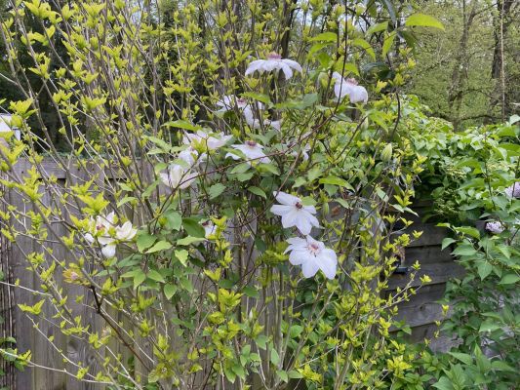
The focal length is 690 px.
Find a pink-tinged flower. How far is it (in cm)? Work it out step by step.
Pixel: (274, 65)
Edges: (248, 65), (300, 65)
Span in pixels = 300 − 248 = 52 px
Real span ≈ 13.4 cm
Depth = focal length × real span / span in pixels = 690 × 13.4 / 52 = 177.8 cm
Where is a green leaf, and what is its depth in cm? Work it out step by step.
Pixel: (423, 21)
Edges: (406, 19), (443, 25)
Span in pixels = √((443 − 406)² + (25 − 19)²) = 37 px
Real span ≈ 9.2 cm
Depth = focal length × real span / span in pixels = 690 × 9.2 / 37 = 171.6 cm
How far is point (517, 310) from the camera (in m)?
2.462
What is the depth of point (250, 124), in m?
1.913
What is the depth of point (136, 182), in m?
1.920
